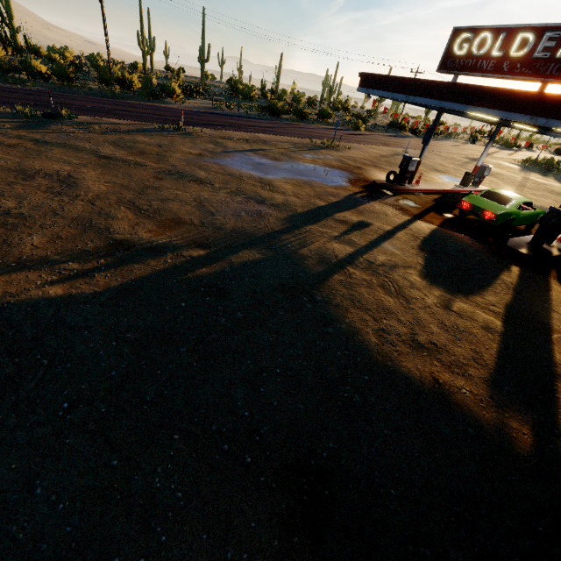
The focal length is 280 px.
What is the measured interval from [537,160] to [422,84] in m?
38.5

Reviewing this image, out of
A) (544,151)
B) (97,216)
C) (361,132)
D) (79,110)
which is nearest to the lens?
(97,216)

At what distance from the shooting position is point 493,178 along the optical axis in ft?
83.1

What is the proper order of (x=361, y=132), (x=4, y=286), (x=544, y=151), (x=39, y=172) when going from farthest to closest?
(x=544, y=151) → (x=361, y=132) → (x=39, y=172) → (x=4, y=286)

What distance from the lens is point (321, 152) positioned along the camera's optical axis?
65.3 ft

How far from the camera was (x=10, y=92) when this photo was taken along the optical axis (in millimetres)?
18016

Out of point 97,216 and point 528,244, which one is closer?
point 97,216

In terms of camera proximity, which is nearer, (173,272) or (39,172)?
(173,272)

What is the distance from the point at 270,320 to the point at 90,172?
921 cm

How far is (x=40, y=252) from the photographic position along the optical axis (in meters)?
6.03

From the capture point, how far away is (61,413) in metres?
3.54

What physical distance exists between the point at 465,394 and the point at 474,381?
0.45m

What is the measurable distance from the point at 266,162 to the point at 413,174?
333 inches

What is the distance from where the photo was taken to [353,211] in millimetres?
11328

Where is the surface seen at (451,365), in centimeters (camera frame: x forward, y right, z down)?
(525, 321, 158)

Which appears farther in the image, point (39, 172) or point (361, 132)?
point (361, 132)

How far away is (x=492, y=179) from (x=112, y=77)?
3565 cm

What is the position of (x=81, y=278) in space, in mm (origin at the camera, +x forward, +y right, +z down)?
(5598, -3980, -44)

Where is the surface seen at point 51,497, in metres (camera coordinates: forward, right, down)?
(2.85, -2.33, 2.20)

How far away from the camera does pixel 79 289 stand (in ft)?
17.4

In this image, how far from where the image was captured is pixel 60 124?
14.0 m

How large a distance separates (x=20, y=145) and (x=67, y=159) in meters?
2.21

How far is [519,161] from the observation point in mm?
37500
